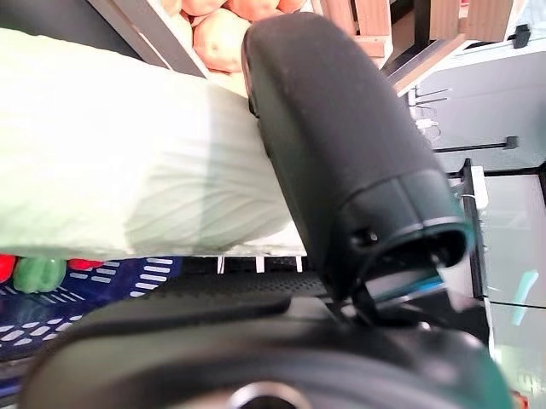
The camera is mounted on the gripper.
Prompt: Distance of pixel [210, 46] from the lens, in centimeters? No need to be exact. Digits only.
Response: 31

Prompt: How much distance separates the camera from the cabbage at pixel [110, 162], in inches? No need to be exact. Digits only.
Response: 4

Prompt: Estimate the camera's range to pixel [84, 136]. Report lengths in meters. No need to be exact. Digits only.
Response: 0.09

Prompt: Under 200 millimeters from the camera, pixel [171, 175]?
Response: Yes.

